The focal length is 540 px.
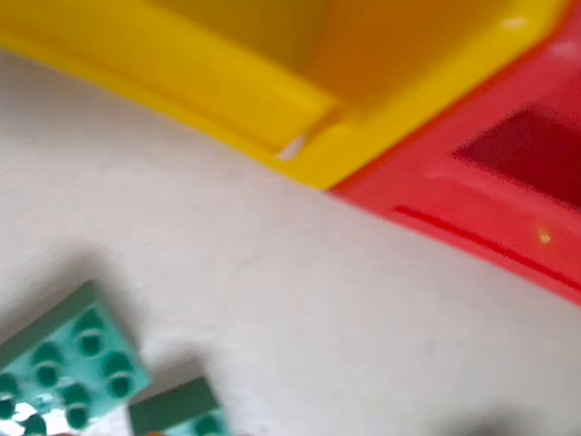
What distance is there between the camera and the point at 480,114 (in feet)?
0.44

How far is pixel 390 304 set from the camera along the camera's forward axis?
0.22 m

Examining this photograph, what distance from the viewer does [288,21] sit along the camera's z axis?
17.6 centimetres

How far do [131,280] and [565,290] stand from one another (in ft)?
0.43

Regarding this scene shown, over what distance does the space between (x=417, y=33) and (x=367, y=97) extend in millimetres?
16

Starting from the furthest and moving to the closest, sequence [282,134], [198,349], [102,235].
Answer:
[198,349], [102,235], [282,134]

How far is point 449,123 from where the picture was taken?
0.14 meters

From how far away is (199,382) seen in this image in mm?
193

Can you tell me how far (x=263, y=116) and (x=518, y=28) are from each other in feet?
0.18

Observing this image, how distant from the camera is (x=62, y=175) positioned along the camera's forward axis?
160mm

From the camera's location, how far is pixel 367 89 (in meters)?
0.14

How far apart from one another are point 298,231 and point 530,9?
0.10 m

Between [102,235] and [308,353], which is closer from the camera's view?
[102,235]

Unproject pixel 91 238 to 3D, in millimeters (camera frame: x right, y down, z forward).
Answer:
(-65, 7, 168)

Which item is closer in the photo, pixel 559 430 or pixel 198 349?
pixel 198 349

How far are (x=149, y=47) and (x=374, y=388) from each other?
0.496ft

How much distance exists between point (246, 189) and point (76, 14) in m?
0.09

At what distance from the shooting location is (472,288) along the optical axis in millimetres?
230

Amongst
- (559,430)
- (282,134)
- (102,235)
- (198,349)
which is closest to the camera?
(282,134)

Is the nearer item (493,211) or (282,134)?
(282,134)

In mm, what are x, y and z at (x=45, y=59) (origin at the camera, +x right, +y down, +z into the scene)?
(-61, -38, 124)

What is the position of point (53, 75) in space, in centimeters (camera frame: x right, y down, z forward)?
(-7.2, -4.2, 15.3)

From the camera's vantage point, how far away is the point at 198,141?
17.7 centimetres
